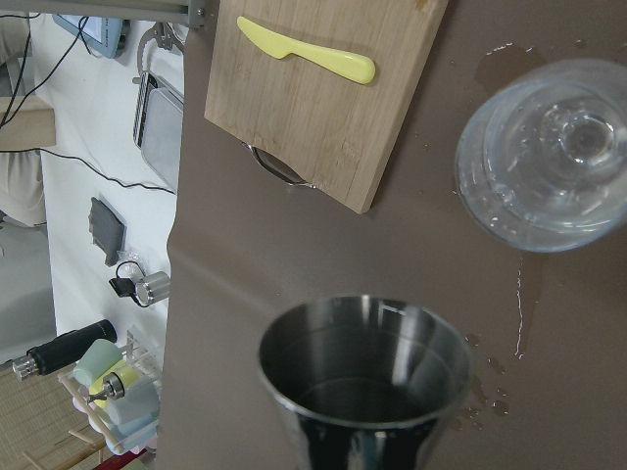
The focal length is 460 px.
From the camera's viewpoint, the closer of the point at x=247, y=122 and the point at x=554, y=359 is the point at x=554, y=359.
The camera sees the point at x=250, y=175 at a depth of 54.7 cm.
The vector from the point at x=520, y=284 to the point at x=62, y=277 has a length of 131.3 cm.
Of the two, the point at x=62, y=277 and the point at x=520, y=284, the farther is the point at x=62, y=277.
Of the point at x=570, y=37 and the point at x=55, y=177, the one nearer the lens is the point at x=570, y=37.
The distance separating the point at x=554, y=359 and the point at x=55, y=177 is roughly 119.2 cm.
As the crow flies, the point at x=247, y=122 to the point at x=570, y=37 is 31.5 cm.
